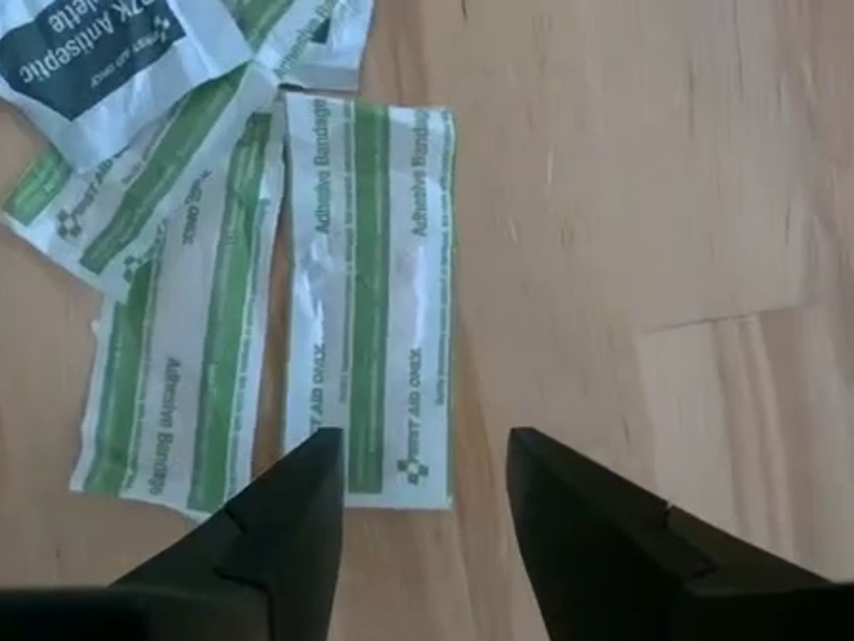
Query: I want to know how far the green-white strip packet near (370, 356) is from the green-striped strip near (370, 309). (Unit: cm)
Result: around 1.0cm
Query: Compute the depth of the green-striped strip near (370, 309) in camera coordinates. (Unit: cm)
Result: around 12.7cm
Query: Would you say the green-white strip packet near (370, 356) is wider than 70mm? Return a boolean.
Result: false
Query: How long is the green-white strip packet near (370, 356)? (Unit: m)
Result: around 0.082m
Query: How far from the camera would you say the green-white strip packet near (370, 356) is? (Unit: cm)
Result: around 12.6cm
